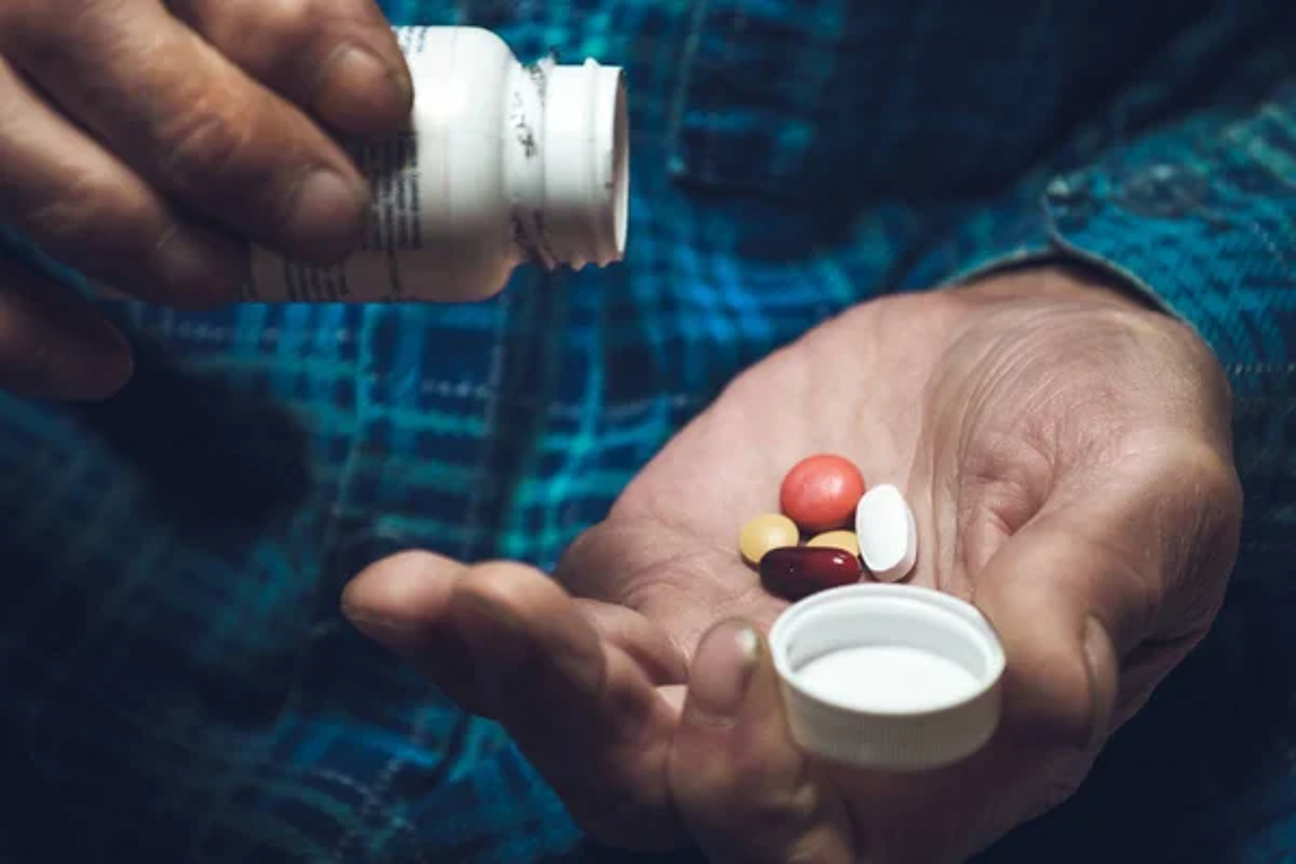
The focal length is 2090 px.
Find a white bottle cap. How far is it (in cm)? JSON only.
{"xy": [888, 677], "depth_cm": 30.9}
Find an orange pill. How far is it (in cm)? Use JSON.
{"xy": [821, 493], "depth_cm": 39.1}
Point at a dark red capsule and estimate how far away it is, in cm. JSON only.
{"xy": [808, 571], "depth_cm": 36.1}
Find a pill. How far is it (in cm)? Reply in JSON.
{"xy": [886, 534], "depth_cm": 37.0}
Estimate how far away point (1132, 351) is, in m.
0.35
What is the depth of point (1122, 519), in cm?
31.1
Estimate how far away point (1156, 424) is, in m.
0.33
